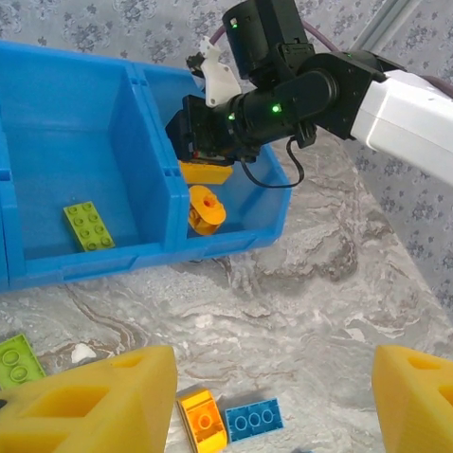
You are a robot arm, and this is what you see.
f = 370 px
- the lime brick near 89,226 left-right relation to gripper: Left
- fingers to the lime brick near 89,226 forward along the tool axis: 29.7 cm
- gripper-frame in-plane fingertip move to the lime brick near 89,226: 20.3 cm to the left, then 10.5 cm down
